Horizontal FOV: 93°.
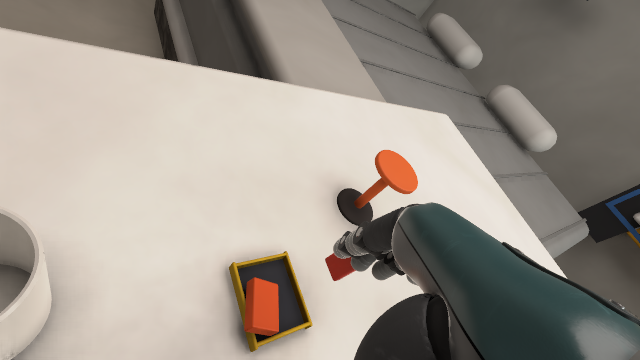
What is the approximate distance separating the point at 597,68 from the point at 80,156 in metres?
2.75

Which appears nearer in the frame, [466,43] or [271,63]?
[271,63]

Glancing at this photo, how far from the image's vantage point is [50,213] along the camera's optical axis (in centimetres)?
28.8

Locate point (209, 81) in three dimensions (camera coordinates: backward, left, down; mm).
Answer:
(-508, 185, -165)

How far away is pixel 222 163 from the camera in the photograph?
1.396 feet

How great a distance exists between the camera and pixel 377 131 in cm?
70.9

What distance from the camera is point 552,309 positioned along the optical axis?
0.07 metres

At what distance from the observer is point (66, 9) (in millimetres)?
1478

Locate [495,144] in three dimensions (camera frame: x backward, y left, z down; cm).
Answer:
(-150.7, -87.3, -17.7)

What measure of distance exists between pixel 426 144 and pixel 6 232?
0.79 m

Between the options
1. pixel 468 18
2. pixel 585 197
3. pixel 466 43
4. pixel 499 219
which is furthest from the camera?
pixel 468 18

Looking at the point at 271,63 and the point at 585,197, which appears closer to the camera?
the point at 271,63

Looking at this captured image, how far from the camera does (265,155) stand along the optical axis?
0.48 meters

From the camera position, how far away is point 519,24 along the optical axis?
7.623ft

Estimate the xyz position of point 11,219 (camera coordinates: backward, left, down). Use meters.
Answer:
(-0.194, 0.198, 0.025)

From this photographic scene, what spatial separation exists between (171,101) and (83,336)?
0.31 metres

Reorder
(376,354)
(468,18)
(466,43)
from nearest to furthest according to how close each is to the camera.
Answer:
(376,354) → (466,43) → (468,18)

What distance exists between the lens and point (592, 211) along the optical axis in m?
1.86

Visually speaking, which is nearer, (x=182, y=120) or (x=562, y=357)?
(x=562, y=357)

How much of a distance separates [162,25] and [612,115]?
8.973ft

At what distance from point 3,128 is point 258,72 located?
0.75 meters

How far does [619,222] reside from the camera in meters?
1.77

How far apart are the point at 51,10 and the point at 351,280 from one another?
74.77 inches
